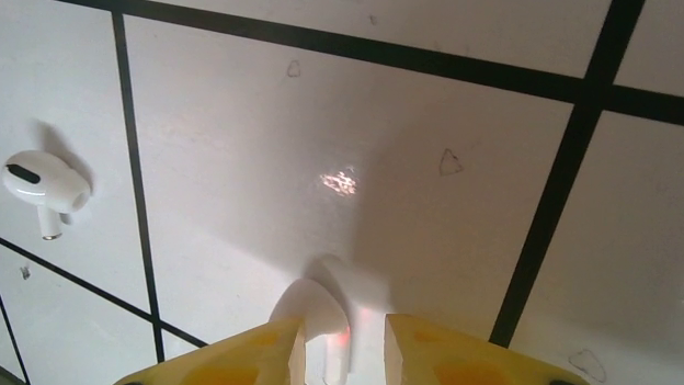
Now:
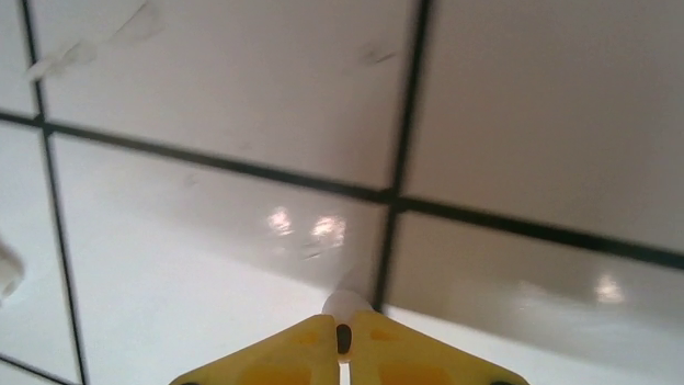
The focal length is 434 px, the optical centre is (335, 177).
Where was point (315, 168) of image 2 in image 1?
[471, 55]
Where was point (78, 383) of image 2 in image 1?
[146, 311]
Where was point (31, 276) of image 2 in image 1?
[100, 192]
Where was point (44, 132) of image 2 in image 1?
[113, 13]
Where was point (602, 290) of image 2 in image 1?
out of view
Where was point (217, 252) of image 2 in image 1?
[316, 172]
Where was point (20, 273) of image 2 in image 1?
[89, 187]
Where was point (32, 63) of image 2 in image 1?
out of view
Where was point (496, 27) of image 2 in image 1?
out of view
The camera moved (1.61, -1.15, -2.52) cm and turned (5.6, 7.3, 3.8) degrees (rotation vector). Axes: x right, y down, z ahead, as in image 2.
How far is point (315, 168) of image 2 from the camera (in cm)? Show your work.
In image 1: (471, 55)
Lens distortion: small
Corrected for the turn = (471, 55) rotated by (-5.6, -7.3, -3.8) degrees = (403, 96)
Parallax in x = 403 − 315 = 88 px
Pixels from centre = 403 − 335 = 68 px
Depth = (focal length × move right − pixels from centre × move ahead) ÷ parallax = (434 × 1.61 − 68 × (-2.52)) ÷ 88 = (698.74 − (-171.36)) ÷ 88 = 870.1 ÷ 88 = 9.9 cm
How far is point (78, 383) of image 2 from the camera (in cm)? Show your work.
In image 1: (146, 311)
Lens distortion: small
Corrected for the turn = (146, 311) rotated by (-5.6, -7.3, -3.8) degrees = (79, 386)
Parallax in y = 386 − 383 = 3 px, too small to triangulate
Depth ≈ 15.5 cm
